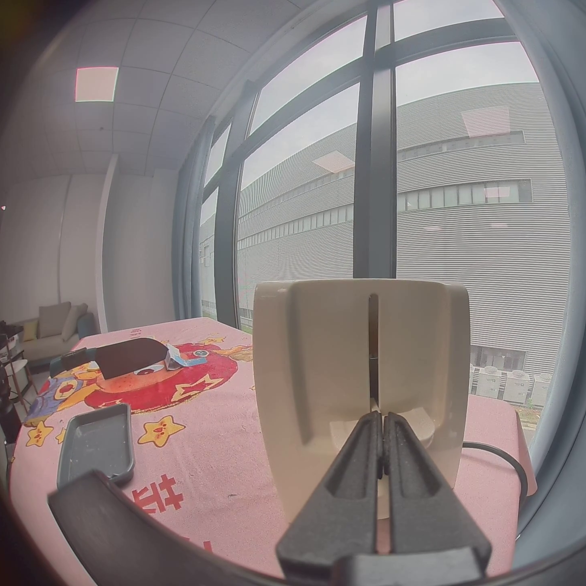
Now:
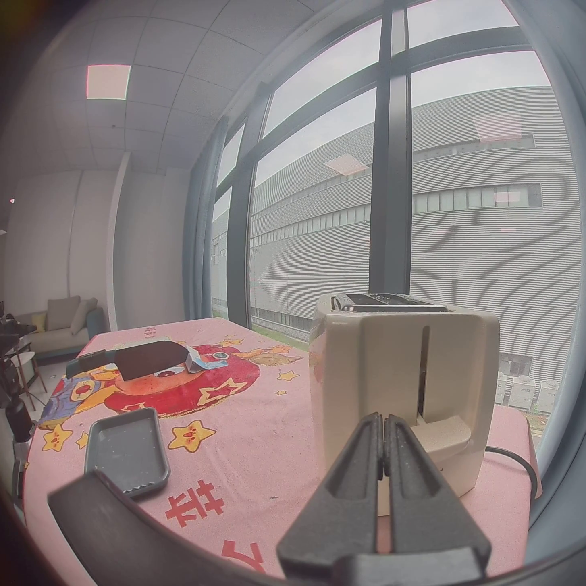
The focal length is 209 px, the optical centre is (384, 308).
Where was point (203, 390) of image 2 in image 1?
[178, 387]
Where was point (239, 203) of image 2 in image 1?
[226, 203]
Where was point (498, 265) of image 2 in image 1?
[487, 261]
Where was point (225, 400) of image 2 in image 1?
[199, 396]
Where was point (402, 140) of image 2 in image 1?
[386, 135]
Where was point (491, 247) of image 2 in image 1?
[479, 243]
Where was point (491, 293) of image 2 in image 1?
[480, 289]
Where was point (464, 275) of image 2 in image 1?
[453, 271]
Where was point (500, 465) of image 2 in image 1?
[484, 462]
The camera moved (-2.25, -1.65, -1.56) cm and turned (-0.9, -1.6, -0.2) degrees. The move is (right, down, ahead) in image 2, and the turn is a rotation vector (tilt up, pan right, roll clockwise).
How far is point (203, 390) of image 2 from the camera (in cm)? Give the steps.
Match in image 1: (178, 387)
Lens distortion: too large to triangulate
Estimated depth ~ 26.4 cm
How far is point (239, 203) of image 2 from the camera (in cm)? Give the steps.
Match in image 1: (226, 203)
Lens distortion: too large to triangulate
Estimated depth ~ 141.3 cm
